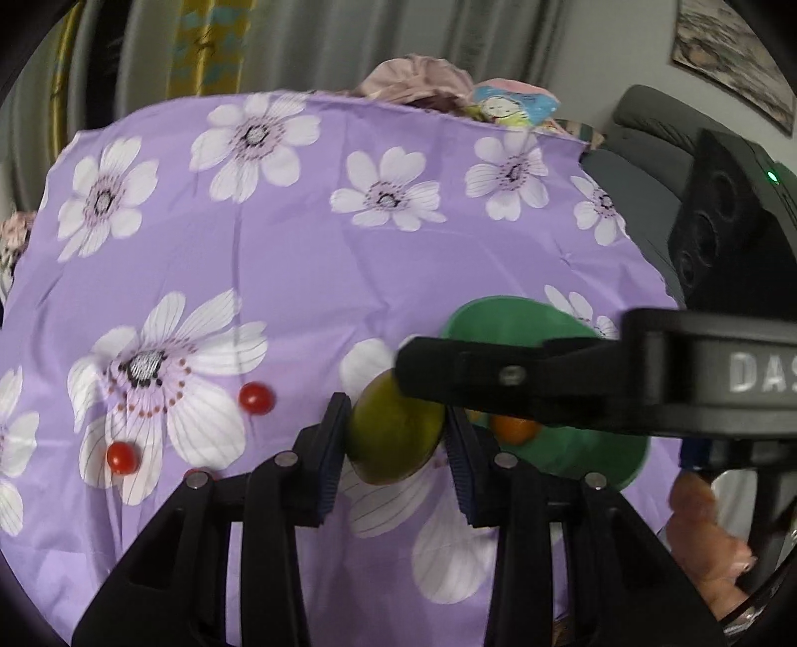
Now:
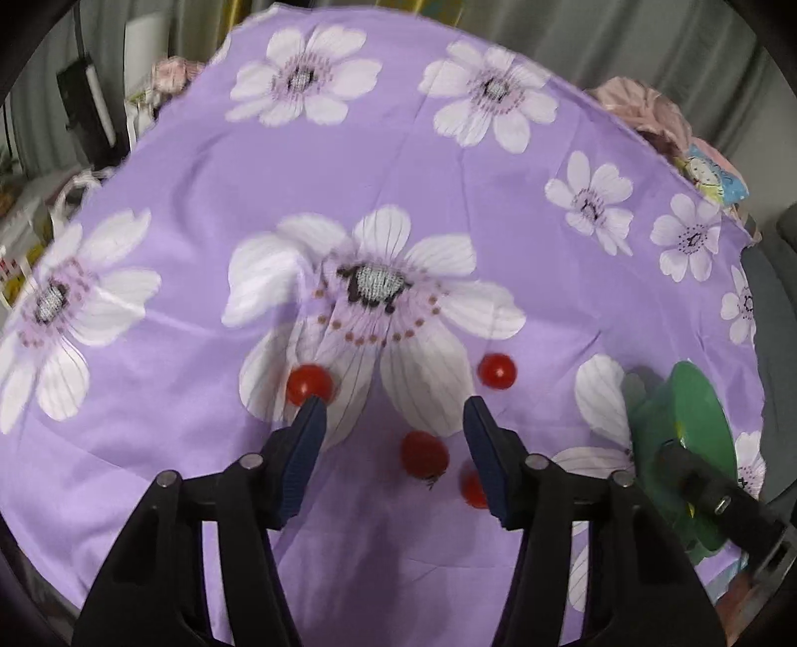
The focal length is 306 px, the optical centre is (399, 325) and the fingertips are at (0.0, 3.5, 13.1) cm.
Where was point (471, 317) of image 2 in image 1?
[217, 362]
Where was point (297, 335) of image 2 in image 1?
[109, 424]
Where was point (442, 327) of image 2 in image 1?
[199, 380]
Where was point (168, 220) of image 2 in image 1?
[32, 368]
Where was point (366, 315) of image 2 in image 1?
[146, 393]
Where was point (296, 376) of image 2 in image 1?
[109, 453]
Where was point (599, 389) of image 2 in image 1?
[370, 373]
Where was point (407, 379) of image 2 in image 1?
[187, 430]
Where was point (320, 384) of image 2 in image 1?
[126, 454]
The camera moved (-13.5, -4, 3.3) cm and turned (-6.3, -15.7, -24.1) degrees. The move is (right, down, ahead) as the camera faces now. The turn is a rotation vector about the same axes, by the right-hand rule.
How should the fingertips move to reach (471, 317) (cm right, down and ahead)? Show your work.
In image 1: (217, 362)
Lens distortion: too large to triangulate
Depth ~ 21.9 cm
Right of the camera = (x - centre x) * depth / focal length = (471 - 399) * 21.9 / 306 = 5.2 cm
Down from the camera = (y - centre y) * depth / focal length = (317 - 325) * 21.9 / 306 = -0.6 cm
From the fingertips = (right, down, depth) - fingertips = (5.2, -0.6, 21.9) - (0.0, 3.5, 13.1) = (5.2, -4.1, 8.8) cm
Would the fingertips close on that exact spot? no
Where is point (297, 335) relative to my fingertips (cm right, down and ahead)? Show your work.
In image 1: (109, 424)
Lens distortion: too large to triangulate
Depth ~ 18.8 cm
Right of the camera ~ -6.6 cm
Down from the camera ~ 0.6 cm
From the fingertips = (right, down, depth) - fingertips = (-6.6, 0.6, 18.8) - (0.0, 3.5, 13.1) = (-6.6, -2.9, 5.7) cm
Would the fingertips close on that exact spot? no
